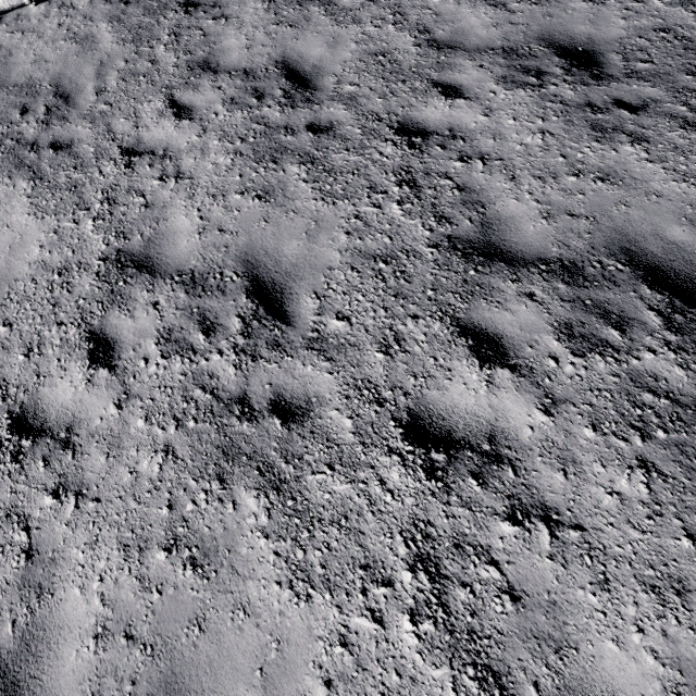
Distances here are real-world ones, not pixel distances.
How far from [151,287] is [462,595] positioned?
4424 mm

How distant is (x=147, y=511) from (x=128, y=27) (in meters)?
8.81

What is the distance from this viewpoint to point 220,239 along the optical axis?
14.3 ft

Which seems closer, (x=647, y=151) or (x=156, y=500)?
(x=156, y=500)

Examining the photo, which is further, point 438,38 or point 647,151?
point 438,38

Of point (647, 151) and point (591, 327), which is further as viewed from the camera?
point (647, 151)

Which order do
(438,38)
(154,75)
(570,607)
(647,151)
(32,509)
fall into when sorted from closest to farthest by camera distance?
(570,607) → (32,509) → (647,151) → (438,38) → (154,75)

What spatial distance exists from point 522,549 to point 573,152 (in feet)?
14.9

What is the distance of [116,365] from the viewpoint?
3814 millimetres

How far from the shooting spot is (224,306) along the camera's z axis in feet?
13.0

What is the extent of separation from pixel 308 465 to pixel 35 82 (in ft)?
27.9

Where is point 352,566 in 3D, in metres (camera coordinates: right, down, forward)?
(0.04, 1.74, 2.78)

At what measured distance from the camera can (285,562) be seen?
9.37ft

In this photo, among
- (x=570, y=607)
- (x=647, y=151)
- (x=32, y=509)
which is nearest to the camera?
(x=570, y=607)

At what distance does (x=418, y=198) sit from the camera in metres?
4.28

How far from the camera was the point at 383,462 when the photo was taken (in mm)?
3059

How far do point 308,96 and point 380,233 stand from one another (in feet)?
9.94

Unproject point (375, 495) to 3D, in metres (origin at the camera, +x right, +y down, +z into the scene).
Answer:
(0.24, 1.25, 2.96)

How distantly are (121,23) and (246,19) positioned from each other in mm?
2560

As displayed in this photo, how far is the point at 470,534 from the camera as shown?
9.01 feet

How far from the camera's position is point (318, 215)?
4340mm

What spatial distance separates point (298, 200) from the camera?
4484 millimetres

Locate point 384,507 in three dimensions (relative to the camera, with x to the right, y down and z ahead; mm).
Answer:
(305, 1335, 2916)
